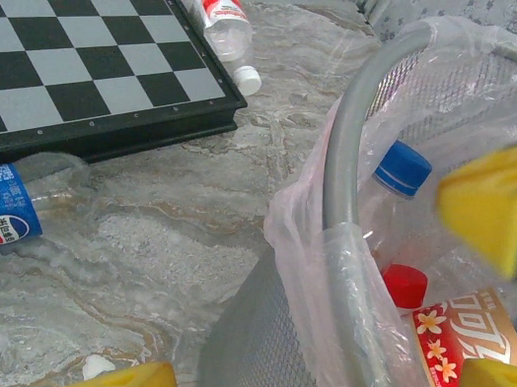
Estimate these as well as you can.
Q: If the photo were cut along a vertical line running between the white cap at (248, 79) and the blue cap at (402, 167), which piece would hold the blue cap at (402, 167), the right or left one?
A: right
Q: If a portrait-mode effect kept the foreground crisp and blurred the background, which of the blue cap at (402, 167) or the white cap at (248, 79) would end up blurrier?
A: the white cap
Q: Treating the picture as a map oriented with south at the top, which is further south: the white cap at (248, 79) or the blue cap at (402, 167)?
A: the white cap
Q: If a zoomed-in crop is centered on the blue cap at (402, 167) and I want it on the white cap at (248, 79) instead, which way do I slide the crop, left or right?
A: left
